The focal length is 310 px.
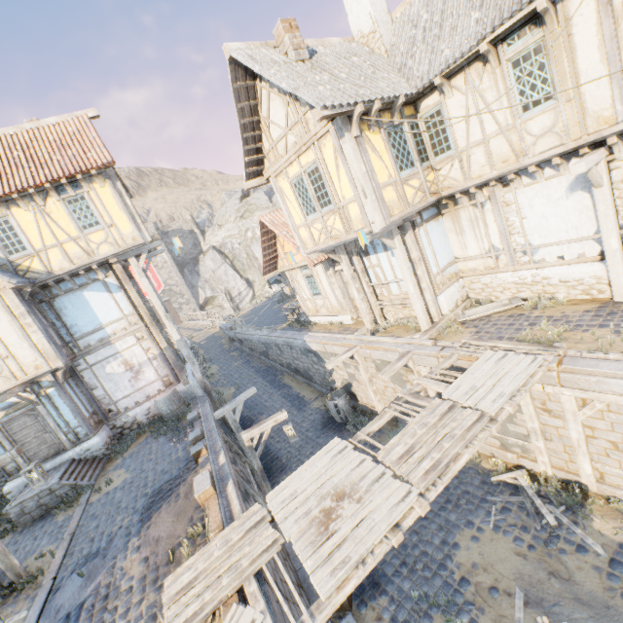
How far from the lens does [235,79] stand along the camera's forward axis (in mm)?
8914

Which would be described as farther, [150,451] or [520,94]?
[150,451]

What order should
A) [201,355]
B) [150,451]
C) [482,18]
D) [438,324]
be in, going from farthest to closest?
[201,355] → [150,451] → [438,324] → [482,18]

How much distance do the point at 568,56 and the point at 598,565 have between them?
1028 centimetres

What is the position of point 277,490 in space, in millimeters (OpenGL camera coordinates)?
(-689, -3667, -6395)

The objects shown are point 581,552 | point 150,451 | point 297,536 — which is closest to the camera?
point 297,536

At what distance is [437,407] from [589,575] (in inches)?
160

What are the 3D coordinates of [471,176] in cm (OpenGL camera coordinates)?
(465, 392, -905)

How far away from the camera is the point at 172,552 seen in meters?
6.18

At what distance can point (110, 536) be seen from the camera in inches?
302

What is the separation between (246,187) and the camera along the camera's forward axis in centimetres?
1102

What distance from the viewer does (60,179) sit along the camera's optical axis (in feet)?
36.3

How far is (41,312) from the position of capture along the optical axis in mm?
11461

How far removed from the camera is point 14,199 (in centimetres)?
1089

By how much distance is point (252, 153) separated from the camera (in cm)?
1050

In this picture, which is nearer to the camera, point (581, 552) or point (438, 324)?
point (581, 552)

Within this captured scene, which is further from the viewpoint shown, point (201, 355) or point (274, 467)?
point (201, 355)

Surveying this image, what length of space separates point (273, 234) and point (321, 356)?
6632 millimetres

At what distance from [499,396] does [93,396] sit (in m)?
14.3

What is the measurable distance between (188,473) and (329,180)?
9.28 m

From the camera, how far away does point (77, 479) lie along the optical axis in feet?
34.8

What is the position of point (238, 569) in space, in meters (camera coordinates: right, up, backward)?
(-1.19, -4.25, -5.12)

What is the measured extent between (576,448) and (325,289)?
35.2 ft
